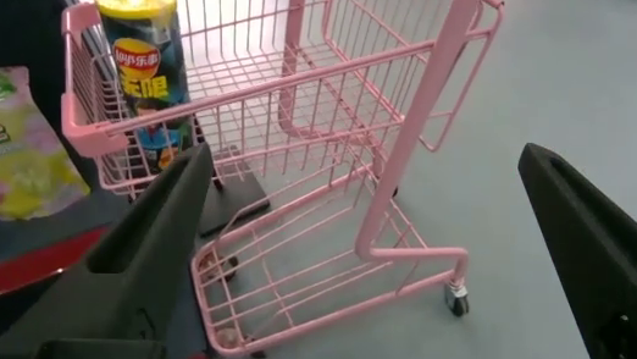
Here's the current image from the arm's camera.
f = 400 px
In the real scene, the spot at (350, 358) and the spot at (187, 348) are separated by 363mm, point to point.
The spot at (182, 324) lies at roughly 902mm from the camera.
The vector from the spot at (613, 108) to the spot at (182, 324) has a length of 1659mm.
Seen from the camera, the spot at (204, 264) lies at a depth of 1010mm.
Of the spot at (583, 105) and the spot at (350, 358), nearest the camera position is the spot at (350, 358).
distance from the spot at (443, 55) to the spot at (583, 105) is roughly 1407mm
